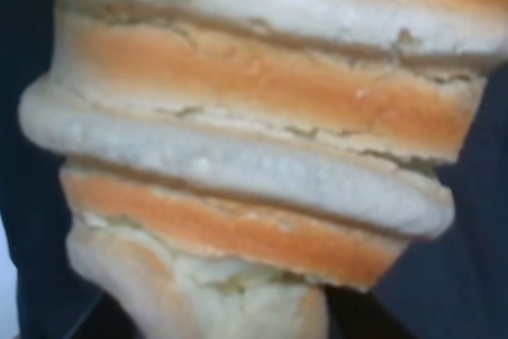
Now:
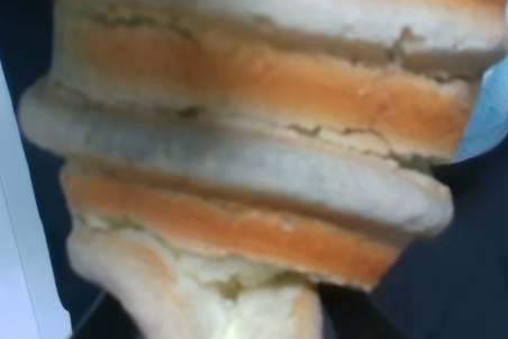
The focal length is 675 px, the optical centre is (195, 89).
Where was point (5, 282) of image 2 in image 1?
out of view
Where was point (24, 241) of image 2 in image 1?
out of view
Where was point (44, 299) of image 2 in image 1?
out of view
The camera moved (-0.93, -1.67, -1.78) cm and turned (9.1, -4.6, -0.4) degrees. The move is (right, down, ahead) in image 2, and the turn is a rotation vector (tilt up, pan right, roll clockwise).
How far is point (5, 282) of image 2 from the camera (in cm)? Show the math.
In image 1: out of view, so can't triangulate
Depth by eye ≈ 52.1 cm
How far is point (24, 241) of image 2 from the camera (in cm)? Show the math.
In image 1: out of view, so can't triangulate
Depth by eye ≈ 52.2 cm
